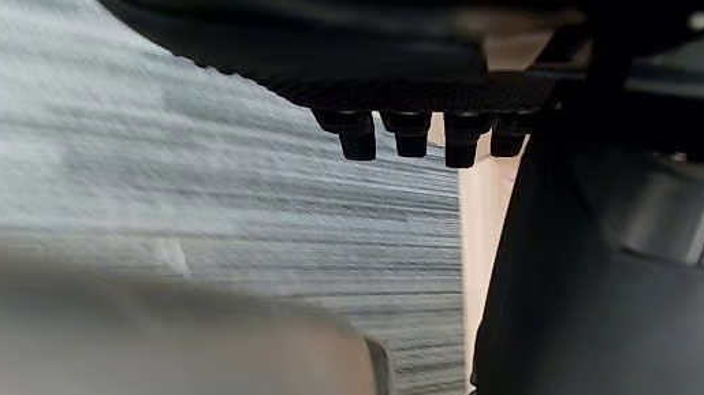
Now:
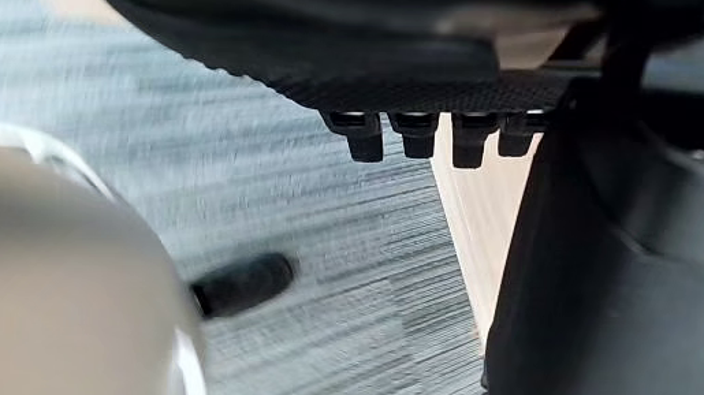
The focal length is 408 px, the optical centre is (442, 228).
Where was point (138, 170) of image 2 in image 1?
[128, 186]
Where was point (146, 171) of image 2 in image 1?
[138, 190]
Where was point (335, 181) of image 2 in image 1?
[360, 259]
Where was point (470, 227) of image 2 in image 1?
hidden
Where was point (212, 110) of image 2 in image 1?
[247, 142]
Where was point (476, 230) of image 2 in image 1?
hidden
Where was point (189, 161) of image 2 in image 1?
[196, 193]
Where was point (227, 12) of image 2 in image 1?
on the gripper
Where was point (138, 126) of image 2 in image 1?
[150, 135]
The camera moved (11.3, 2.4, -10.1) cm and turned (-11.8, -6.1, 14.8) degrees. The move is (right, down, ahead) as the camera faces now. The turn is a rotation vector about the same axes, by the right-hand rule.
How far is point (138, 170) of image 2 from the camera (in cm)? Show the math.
Match in image 1: (128, 186)
Lens distortion: small
With the camera's turn undone = (128, 186) rotated by (11.8, 6.1, -14.8) degrees = (175, 179)
Disparity in x = 175 - 138 = 37 px
Pixels from centre = 175 - 442 = -267 px
Depth = (focal length × move right - pixels from centre × move ahead) / disparity = (408 × 11.3 - (-267) × (-10.1)) / 37 = (4610.4 - 2696.7) / 37 = 1913.7 / 37 = 51.7 cm
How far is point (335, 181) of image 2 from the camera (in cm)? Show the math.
Match in image 1: (360, 259)
Lens distortion: small
With the camera's turn undone = (360, 259) rotated by (11.8, 6.1, -14.8) degrees = (404, 190)
Disparity in x = 404 - 335 = 69 px
Pixels from centre = 404 - 442 = -38 px
Depth = (focal length × move right - pixels from centre × move ahead) / disparity = (408 × 11.3 - (-38) × (-10.1)) / 69 = (4610.4 - 383.8) / 69 = 4226.6 / 69 = 61.3 cm
